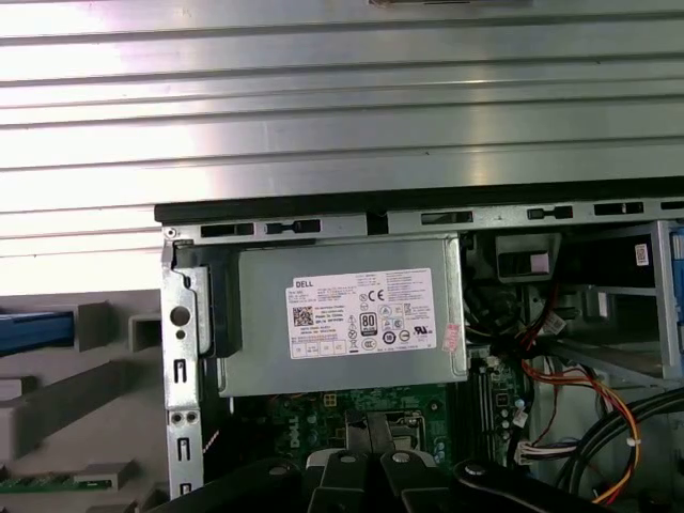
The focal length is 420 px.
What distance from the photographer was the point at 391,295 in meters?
0.223

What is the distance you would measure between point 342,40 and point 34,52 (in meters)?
0.281

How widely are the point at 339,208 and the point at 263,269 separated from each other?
0.051m

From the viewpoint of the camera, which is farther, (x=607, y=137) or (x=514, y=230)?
(x=607, y=137)

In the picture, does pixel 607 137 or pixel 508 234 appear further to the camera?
pixel 607 137

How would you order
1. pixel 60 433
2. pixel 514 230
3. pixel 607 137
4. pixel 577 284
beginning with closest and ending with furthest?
pixel 514 230 < pixel 577 284 < pixel 60 433 < pixel 607 137

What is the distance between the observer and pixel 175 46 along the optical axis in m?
0.385

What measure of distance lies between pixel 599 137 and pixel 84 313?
1.574 ft

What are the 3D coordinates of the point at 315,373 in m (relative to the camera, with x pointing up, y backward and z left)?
(-0.058, -0.221, 0.014)

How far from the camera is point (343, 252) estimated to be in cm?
22.3

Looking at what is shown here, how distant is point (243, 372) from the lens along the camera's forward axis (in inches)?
8.65

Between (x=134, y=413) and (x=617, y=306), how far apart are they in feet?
1.429

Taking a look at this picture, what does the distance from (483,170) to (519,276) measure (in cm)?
19.0

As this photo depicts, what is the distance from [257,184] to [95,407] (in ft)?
0.733

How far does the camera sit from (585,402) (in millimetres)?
358

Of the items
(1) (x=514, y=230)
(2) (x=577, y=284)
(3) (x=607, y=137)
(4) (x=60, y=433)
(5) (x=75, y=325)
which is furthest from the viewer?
(3) (x=607, y=137)

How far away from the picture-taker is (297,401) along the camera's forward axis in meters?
0.356

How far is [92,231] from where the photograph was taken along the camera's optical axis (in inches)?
14.88

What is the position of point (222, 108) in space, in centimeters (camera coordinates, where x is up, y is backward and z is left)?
(14.0, -38.4, 10.9)

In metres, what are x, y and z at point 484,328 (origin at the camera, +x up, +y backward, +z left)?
(-0.057, -0.358, -0.120)

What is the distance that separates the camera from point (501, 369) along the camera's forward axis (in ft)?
1.192

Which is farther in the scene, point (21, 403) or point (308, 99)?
point (308, 99)

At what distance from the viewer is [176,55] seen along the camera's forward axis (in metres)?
0.384
